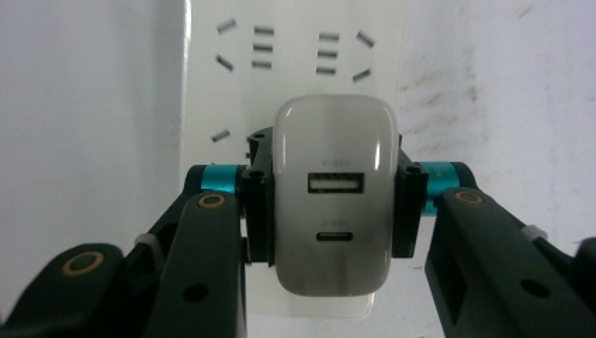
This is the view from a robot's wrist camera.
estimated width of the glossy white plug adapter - 3.2 cm.
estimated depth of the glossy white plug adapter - 8.2 cm.
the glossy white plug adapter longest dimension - 5.7 cm.
